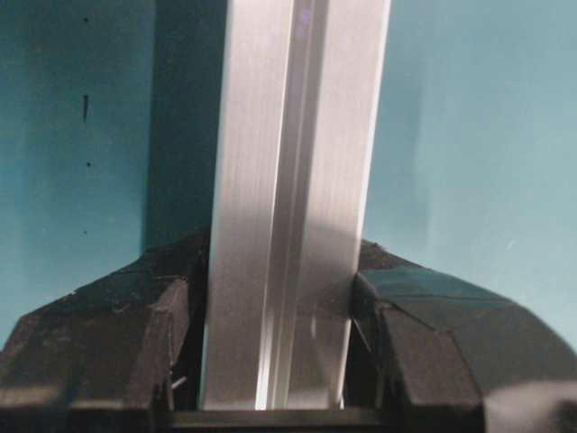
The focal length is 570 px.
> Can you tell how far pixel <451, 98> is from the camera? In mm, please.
170 mm
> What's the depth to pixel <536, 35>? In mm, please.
170 mm
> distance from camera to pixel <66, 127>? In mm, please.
165 mm
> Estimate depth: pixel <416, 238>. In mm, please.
180 mm
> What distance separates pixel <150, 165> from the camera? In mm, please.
169 mm
